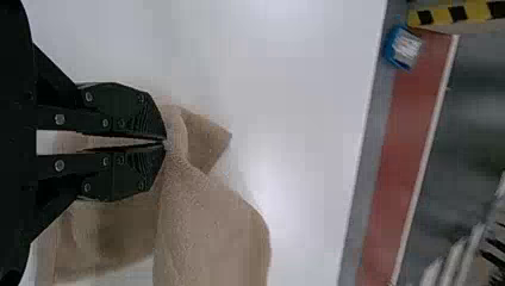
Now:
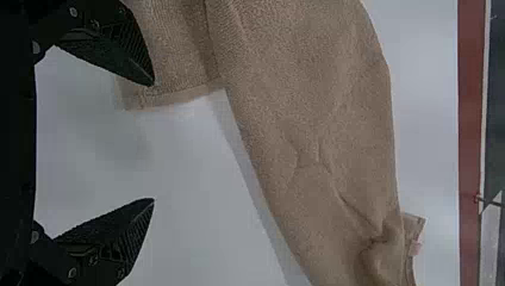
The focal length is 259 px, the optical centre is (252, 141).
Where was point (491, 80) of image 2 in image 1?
[422, 188]
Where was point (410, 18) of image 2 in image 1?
[309, 207]
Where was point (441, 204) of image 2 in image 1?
out of view
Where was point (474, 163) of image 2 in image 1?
[393, 255]
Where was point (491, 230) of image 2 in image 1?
out of view
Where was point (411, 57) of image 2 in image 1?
[304, 232]
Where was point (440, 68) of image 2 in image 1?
[329, 238]
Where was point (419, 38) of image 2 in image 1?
[314, 219]
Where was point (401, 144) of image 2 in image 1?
out of view
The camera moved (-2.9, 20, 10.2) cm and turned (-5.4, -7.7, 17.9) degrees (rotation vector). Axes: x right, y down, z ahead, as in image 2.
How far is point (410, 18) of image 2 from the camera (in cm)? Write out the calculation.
Same point in image 1: (309, 207)
Lens distortion: small
Corrected for the turn = (309, 207) rotated by (5.4, 7.7, -17.9) degrees = (360, 158)
Shift in y = 158 - 18 = 140 px
Pixels from centre = 158 - 141 = 17 px
Depth = (focal length · move down - pixels from centre · move ahead) / shift = (259 · 20 - 17 · 10.2) / 140 = (5180 - 173.4) / 140 = 5006.6 / 140 = 35.8 cm
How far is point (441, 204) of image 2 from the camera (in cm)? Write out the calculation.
Same point in image 1: out of view, so can't triangulate
Depth by eye ≈ 49.6 cm
